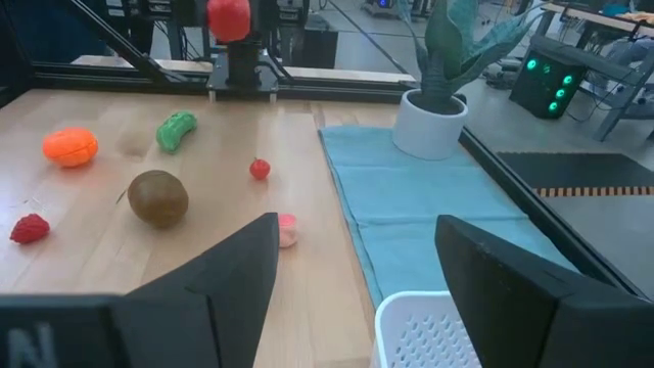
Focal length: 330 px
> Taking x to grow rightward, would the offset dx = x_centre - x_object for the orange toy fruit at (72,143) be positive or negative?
Positive.
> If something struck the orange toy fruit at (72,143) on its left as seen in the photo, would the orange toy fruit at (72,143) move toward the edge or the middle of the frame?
The middle.
